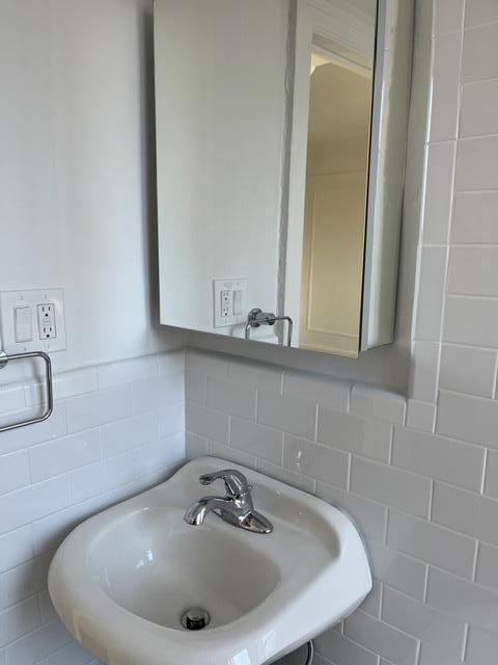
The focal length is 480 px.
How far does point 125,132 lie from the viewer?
1.13m

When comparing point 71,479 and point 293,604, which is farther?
point 71,479

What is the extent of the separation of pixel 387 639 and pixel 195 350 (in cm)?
81

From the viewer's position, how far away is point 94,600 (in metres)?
0.86

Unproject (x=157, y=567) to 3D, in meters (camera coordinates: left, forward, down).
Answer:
(0.22, 1.15, 0.56)

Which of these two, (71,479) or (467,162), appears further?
(71,479)

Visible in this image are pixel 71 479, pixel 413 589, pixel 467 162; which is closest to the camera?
pixel 467 162

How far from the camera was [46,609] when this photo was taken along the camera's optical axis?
43.8 inches

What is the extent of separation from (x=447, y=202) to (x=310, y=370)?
17.8 inches

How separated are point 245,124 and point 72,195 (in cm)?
41

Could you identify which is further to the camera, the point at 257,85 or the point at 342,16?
the point at 257,85

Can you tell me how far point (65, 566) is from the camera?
3.11ft

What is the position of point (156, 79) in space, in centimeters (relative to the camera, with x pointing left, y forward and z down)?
(22, 113, -59)

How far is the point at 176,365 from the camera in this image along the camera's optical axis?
1.35m

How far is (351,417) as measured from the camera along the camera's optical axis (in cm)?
101

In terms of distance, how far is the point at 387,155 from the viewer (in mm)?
860

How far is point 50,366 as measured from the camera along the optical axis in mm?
1036

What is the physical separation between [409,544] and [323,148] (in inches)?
31.0

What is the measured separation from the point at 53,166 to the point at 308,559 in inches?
37.9

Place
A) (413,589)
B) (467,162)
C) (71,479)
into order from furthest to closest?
1. (71,479)
2. (413,589)
3. (467,162)

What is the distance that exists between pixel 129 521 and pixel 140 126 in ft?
3.08

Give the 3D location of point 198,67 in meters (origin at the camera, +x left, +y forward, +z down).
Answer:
(0.12, 1.12, -0.61)

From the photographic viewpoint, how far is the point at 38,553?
42.8 inches
